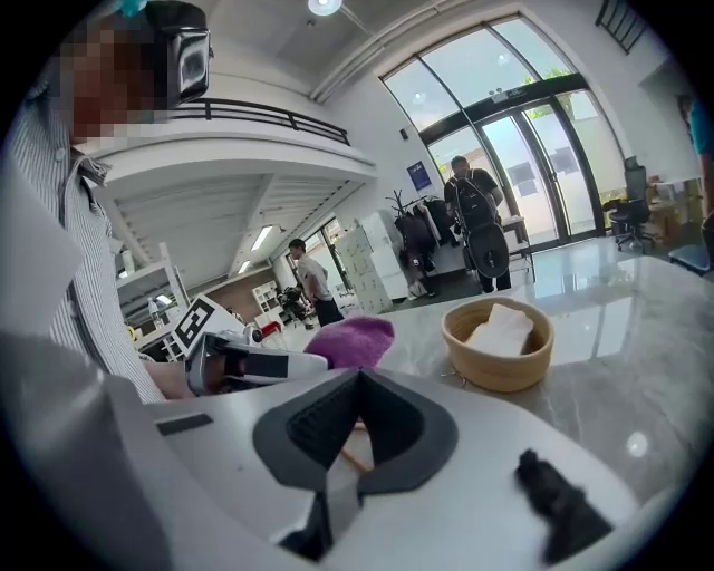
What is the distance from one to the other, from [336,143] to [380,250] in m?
1.926

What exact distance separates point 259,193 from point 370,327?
2.822 m

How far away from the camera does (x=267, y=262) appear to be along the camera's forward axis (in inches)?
204.30

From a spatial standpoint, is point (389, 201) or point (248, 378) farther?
point (389, 201)

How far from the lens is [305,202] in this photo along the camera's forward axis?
338.0cm

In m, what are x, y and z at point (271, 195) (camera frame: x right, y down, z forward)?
(-1.529, -1.542, 2.516)

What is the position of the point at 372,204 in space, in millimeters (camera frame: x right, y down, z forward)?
(229, -1618, 3199)

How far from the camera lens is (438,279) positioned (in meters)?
2.912

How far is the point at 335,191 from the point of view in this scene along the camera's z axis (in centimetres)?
346.6

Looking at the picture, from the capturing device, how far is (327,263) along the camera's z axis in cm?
487.2

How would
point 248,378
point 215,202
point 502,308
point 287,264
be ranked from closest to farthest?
1. point 248,378
2. point 502,308
3. point 215,202
4. point 287,264

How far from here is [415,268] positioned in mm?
2444

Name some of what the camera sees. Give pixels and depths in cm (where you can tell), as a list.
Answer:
- marble table (625, 392)
- tan bowl (502, 371): 18.6 cm

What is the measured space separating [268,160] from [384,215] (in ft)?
6.717

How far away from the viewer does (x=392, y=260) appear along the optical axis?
9.523 ft

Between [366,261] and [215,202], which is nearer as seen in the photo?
[215,202]

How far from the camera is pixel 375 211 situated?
3199mm

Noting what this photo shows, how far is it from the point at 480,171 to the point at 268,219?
3.760 m
